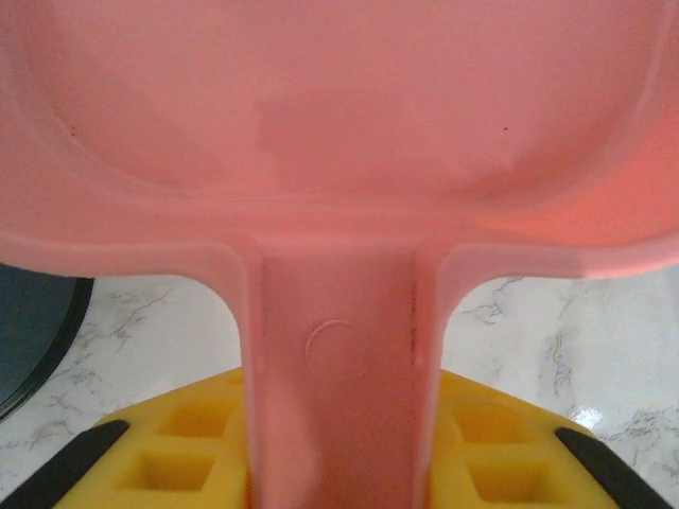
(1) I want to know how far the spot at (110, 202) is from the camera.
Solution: Around 7.5cm.
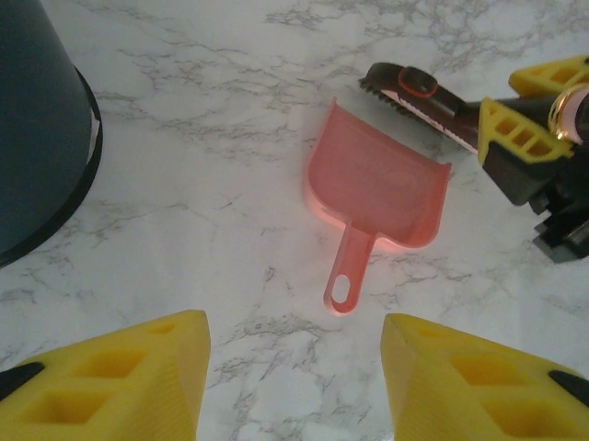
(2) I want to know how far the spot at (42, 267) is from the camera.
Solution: Around 26.9cm.
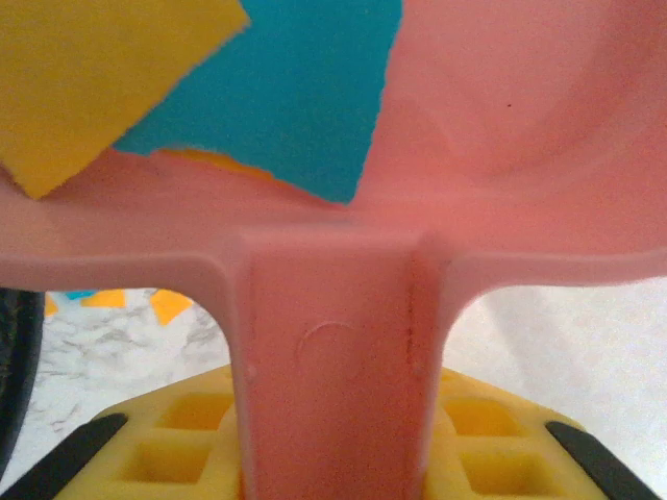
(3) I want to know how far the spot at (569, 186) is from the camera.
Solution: Around 7.1cm.
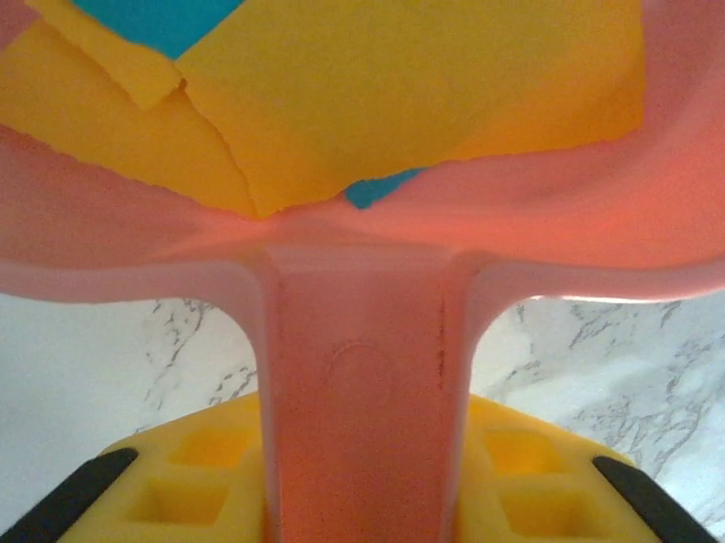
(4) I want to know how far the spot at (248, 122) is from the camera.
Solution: Around 7.8cm.
